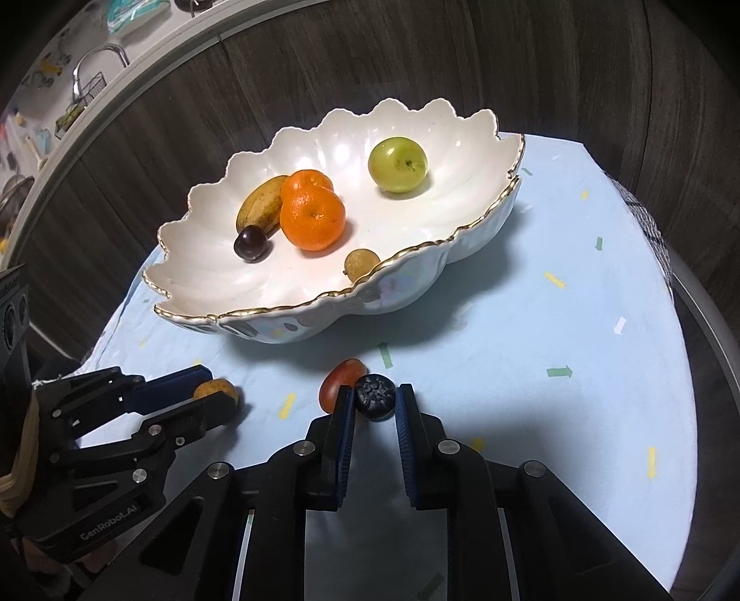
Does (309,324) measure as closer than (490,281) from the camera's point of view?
Yes

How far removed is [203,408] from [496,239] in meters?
0.20

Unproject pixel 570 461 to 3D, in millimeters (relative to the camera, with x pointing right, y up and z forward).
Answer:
(85, -62, 91)

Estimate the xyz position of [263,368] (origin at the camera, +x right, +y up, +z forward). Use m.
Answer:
(-0.068, -0.031, 0.164)

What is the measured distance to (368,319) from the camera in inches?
6.52

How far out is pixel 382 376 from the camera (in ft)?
0.42

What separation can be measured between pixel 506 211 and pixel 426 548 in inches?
5.91

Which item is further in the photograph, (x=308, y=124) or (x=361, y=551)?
(x=308, y=124)

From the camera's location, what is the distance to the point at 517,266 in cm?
16.0

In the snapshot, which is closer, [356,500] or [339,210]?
[356,500]

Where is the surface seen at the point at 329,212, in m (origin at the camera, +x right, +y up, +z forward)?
(-0.030, 0.071, 0.181)

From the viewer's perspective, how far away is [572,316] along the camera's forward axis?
0.13 meters

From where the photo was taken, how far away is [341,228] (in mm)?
192

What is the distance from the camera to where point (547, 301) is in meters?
0.14

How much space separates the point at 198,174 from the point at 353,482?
59.7 centimetres

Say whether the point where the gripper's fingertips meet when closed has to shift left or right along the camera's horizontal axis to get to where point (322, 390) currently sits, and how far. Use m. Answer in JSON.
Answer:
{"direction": "left", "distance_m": 0.025}

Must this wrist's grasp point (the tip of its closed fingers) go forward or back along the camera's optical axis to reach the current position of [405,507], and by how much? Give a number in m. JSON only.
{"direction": "back", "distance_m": 0.028}

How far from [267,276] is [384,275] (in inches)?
5.57

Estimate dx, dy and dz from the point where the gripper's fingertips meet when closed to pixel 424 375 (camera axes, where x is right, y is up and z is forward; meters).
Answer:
(0.024, 0.009, 0.008)

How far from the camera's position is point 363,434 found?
0.415 feet

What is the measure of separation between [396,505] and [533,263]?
0.16 metres

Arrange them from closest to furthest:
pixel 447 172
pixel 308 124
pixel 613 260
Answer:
1. pixel 613 260
2. pixel 447 172
3. pixel 308 124

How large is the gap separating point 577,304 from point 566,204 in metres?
0.11

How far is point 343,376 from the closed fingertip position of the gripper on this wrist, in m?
0.02

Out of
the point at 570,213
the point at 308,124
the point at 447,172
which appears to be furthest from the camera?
the point at 308,124

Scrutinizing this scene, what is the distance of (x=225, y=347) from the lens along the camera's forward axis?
0.18 metres

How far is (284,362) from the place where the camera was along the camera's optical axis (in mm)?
163
